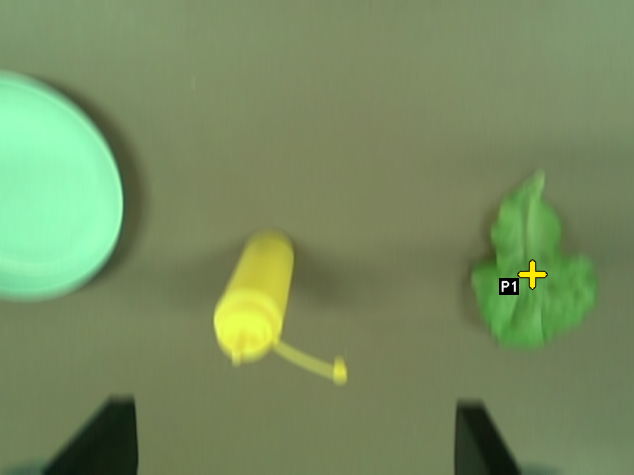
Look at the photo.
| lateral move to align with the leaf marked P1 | Right 20 cm |
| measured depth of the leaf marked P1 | 51 cm |
